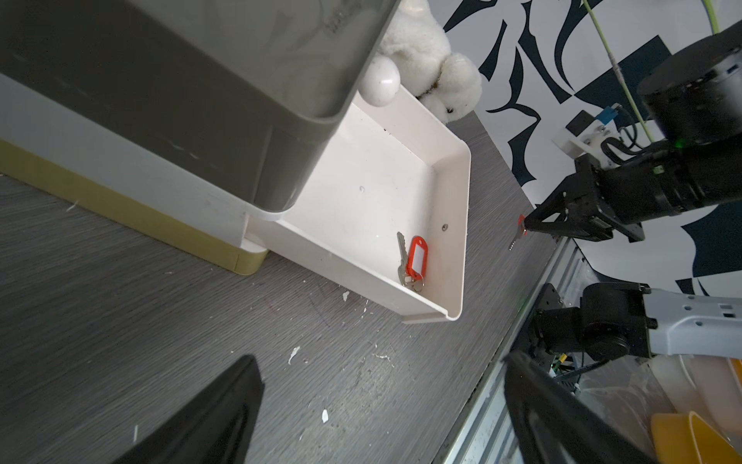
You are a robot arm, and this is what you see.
the open drawer near (x=463, y=193) distance from fingertips	23.1 cm
remaining fingertip advance to the drawer key near (x=414, y=261)	16.3 cm
the drawer key near (x=414, y=261) lateral offset from jaws	Right 3.8 cm
